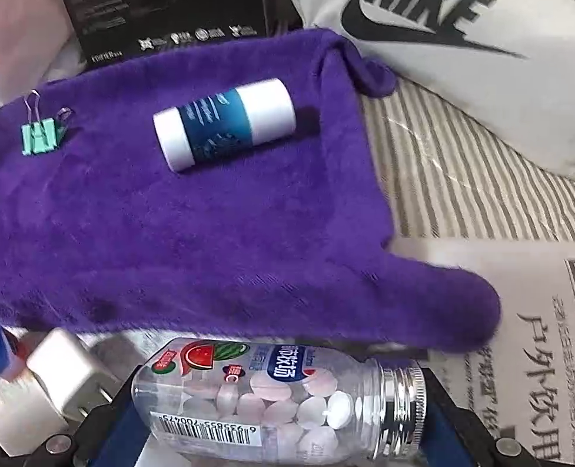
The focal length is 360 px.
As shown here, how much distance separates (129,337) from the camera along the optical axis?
0.148 metres

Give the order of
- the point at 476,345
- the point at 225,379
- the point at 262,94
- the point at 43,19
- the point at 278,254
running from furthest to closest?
1. the point at 43,19
2. the point at 262,94
3. the point at 278,254
4. the point at 476,345
5. the point at 225,379

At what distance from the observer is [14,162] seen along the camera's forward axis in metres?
0.247

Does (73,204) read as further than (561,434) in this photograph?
Yes

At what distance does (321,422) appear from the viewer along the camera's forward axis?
3.23 inches

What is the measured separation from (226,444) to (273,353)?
0.029m

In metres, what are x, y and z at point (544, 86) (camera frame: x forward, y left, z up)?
(0.161, -0.150, 0.092)

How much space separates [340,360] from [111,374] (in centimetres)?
9.7

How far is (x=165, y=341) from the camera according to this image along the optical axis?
0.146m

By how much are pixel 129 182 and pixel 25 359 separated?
12.0 centimetres

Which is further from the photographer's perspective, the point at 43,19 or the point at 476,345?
the point at 43,19

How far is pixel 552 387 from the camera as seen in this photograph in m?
0.113

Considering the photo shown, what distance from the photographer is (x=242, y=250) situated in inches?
6.57

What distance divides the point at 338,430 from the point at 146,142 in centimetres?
21.6

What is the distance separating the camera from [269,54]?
0.805 feet

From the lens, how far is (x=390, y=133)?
0.222 meters

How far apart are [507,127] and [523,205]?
5.9 centimetres

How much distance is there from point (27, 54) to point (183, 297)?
0.359 m

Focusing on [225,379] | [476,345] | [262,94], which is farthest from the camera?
[262,94]

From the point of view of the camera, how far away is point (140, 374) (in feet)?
0.307

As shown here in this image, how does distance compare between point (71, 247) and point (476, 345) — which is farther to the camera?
point (71, 247)

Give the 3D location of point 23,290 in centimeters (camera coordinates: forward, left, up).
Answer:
(12.7, 11.7, -2.2)

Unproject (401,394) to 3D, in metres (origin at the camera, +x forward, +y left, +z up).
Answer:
(0.085, -0.030, -0.042)
